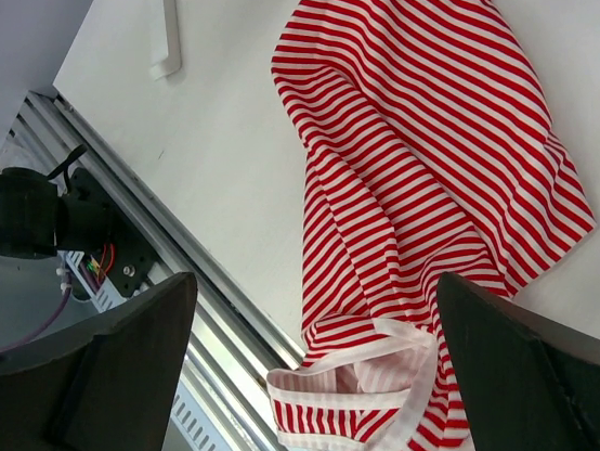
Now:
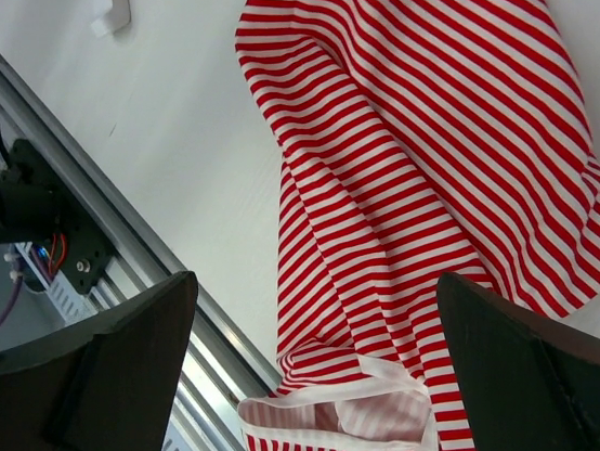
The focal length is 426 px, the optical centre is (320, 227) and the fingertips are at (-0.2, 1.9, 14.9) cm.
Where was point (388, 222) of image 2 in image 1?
[397, 204]
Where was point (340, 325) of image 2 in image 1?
[358, 297]
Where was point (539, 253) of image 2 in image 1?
[518, 210]
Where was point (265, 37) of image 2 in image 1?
[295, 64]
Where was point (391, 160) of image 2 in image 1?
[396, 154]
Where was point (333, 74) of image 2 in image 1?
[347, 90]
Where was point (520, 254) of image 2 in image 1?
[503, 216]
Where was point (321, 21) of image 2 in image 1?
[336, 53]
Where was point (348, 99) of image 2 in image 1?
[360, 108]
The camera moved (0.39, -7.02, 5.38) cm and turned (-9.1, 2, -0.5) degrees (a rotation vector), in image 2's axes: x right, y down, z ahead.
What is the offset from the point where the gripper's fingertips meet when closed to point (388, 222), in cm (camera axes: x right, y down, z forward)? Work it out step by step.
Same point in image 1: (397, 204)
Lens distortion: small
With the camera's turn undone = (397, 204) rotated by (9.1, -2, 0.5) degrees = (384, 136)
Disparity in y = 136 − 222 = -86 px
Pixels from centre = 136 − 227 = -91 px
Depth = (focal length × move down − pixels from centre × move ahead) ÷ disparity = (426 × (-7.02) − (-91) × 5.38) ÷ (-86) = (-2990.52 − (-489.58)) ÷ (-86) = -2500.94 ÷ (-86) = 29.1 cm
Right of the camera = (x − centre x) × depth ÷ focal length = (388 − 320) × 29.1 ÷ 426 = 4.6 cm
Down from the camera = (y − centre y) × depth ÷ focal length = (222 − 227) × 29.1 ÷ 426 = -0.3 cm
From the fingertips = (right, down, depth) − fingertips = (4.6, -0.3, 29.1) − (-0.2, 1.9, 14.9) = (4.8, -2.2, 14.2) cm
Between the fingers? no
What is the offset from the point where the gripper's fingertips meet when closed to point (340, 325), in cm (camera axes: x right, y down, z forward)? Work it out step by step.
Same point in image 1: (358, 297)
Lens distortion: small
With the camera's turn undone = (358, 297) rotated by (9.1, -2, 0.5) degrees = (342, 229)
Disparity in y = 229 − 325 = -96 px
Pixels from centre = 229 − 227 = 2 px
Depth = (focal length × move down − pixels from centre × move ahead) ÷ disparity = (426 × (-7.02) − 2 × 5.38) ÷ (-96) = (-2990.52 − 10.76) ÷ (-96) = -3001.28 ÷ (-96) = 31.3 cm
Right of the camera = (x − centre x) × depth ÷ focal length = (340 − 320) × 31.3 ÷ 426 = 1.5 cm
Down from the camera = (y − centre y) × depth ÷ focal length = (325 − 227) × 31.3 ÷ 426 = 7.2 cm
From the fingertips = (right, down, depth) − fingertips = (1.5, 7.2, 31.3) − (-0.2, 1.9, 14.9) = (1.7, 5.3, 16.4) cm
Between the fingers? no
